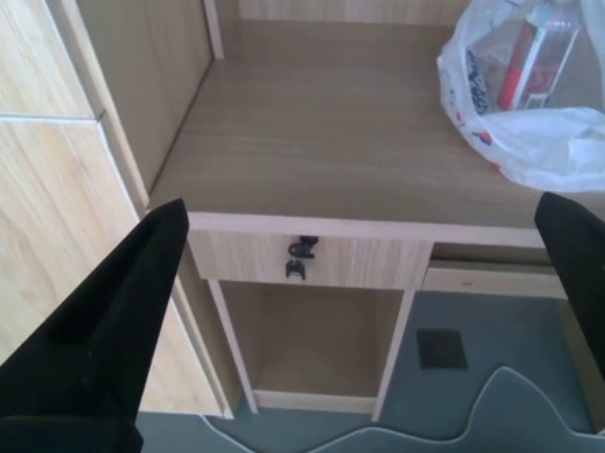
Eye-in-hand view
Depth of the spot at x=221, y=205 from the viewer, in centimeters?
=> It's about 50 centimeters away.
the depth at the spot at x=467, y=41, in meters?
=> It's 0.53 meters away.
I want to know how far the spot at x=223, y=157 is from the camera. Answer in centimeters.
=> About 55 centimeters from the camera.
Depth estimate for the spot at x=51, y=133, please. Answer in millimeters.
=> About 397 millimeters from the camera.
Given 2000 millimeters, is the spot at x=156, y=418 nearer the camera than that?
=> yes
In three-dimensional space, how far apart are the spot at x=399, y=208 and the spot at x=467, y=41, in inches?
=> Estimated: 9 inches.
